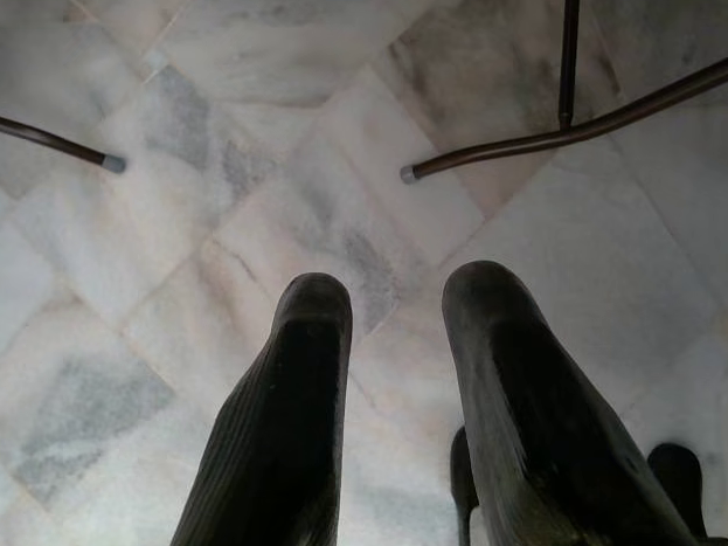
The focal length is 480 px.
Q: Please give distance of the point at (265, 282) from the marble floor at (223, 144).
A: approx. 23.0 centimetres
Q: Say the depth of the marble floor at (223, 144).
A: approx. 74.9 centimetres
Q: What's the z-distance of the point at (265, 282) from the camera?
A: approx. 70.9 centimetres
